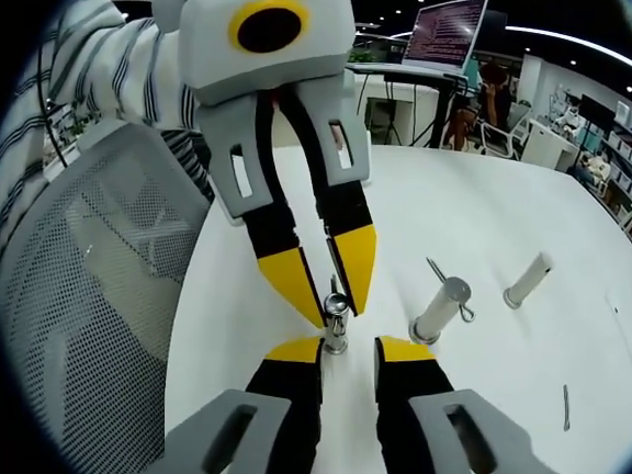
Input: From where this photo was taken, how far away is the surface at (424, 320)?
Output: 14.7 centimetres or so.
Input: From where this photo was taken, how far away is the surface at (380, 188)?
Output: 31.9 centimetres or so.
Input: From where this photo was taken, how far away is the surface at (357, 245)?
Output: 11.1 centimetres or so.
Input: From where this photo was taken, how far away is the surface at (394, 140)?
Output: 211.7 centimetres or so.
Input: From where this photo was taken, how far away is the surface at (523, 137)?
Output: 201.8 centimetres or so.
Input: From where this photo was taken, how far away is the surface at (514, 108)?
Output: 141.8 centimetres or so.
